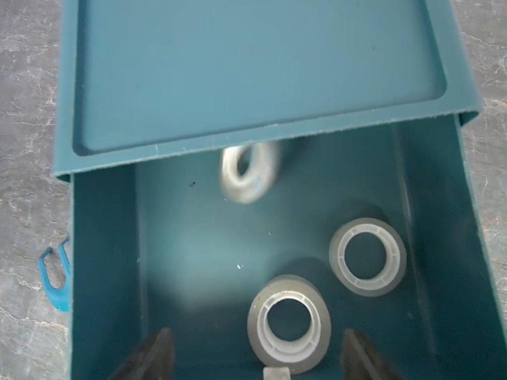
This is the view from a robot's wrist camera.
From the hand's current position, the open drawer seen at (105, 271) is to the left.
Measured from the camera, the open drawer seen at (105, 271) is 146 mm away.
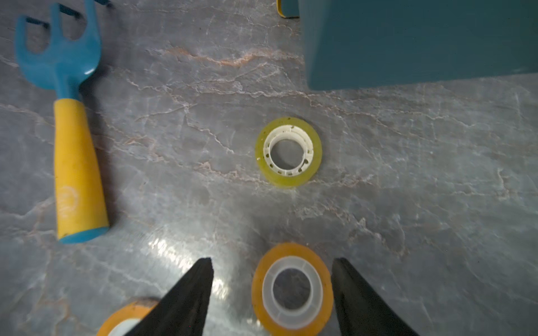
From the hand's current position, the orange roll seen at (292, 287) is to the right.
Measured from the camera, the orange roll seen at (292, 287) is 130 mm away.
